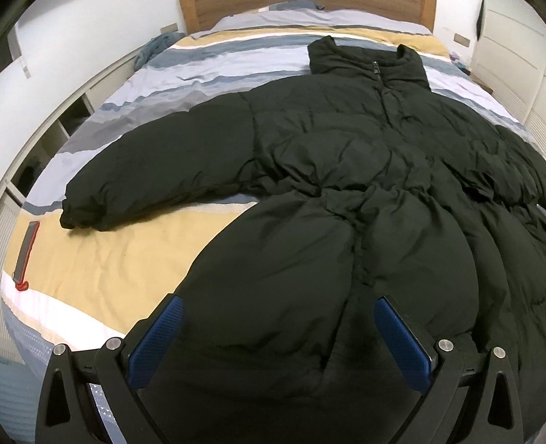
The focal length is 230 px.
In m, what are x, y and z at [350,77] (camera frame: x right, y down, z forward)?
(0.152, -0.292, 0.366)

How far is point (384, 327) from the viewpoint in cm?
8.9

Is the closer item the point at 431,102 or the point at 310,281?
the point at 310,281

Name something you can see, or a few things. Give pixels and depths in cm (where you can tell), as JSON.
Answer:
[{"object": "striped bed", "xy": [103, 270], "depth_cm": 23.5}, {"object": "black puffer jacket", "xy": [347, 186], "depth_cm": 19.8}, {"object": "red-edged phone", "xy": [27, 251]}]

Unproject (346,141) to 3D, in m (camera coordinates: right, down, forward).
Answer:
(0.080, -0.088, 0.224)

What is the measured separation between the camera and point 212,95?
1.485 feet

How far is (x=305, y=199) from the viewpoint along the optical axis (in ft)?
0.628

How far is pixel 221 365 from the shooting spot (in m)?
0.112

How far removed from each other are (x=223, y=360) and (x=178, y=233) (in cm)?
17.2

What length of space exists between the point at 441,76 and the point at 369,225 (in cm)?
87.5

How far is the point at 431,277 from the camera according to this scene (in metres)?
0.120

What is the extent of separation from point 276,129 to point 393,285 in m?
0.220

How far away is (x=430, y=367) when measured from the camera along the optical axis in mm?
49

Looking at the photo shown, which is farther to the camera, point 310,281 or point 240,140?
point 240,140

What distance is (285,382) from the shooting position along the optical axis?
0.357 ft

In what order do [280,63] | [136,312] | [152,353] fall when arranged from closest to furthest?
[152,353] → [136,312] → [280,63]

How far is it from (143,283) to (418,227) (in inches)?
10.91

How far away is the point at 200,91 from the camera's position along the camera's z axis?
0.473 m
